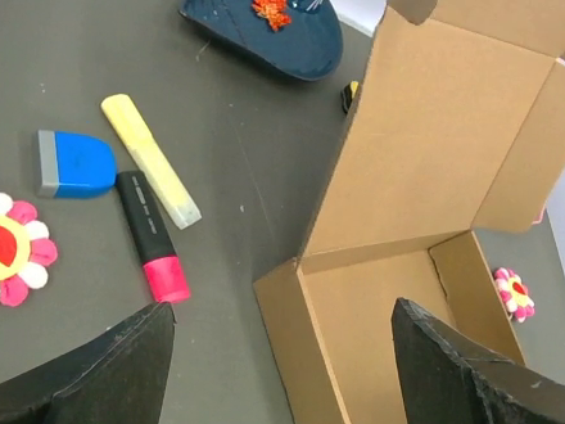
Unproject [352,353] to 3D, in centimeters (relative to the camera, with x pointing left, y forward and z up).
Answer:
(-6.5, 45.6, -13.1)

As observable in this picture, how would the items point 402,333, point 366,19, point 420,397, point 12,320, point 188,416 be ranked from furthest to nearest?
1. point 366,19
2. point 188,416
3. point 12,320
4. point 402,333
5. point 420,397

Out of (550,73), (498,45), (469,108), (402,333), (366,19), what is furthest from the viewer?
(366,19)

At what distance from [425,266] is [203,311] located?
0.291 meters

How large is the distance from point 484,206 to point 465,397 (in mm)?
474

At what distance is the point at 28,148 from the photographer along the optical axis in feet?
1.159

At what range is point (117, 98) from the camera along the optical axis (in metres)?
0.394

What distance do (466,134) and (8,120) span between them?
36.1 centimetres

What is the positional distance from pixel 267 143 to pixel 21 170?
22.8cm

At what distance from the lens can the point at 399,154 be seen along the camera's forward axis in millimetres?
397

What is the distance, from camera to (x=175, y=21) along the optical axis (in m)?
0.485

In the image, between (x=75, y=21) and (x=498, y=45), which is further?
(x=75, y=21)

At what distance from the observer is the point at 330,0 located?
659 millimetres

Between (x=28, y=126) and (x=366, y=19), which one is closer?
(x=28, y=126)

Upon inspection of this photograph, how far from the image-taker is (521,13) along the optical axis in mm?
376

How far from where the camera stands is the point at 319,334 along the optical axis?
36.4 cm

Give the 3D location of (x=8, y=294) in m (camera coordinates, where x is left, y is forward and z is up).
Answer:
(0.167, 0.298, -0.050)

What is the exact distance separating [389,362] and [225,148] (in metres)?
0.257

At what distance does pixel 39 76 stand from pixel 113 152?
83mm

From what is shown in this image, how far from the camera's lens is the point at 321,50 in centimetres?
57.2

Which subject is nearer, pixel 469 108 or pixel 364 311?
pixel 469 108

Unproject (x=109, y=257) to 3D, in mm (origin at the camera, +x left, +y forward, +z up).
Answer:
(124, 357, -33)

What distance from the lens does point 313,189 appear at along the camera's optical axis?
0.511 metres
